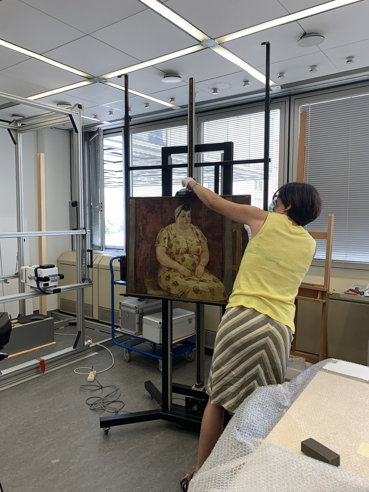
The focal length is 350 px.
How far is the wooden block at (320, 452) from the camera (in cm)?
81.8
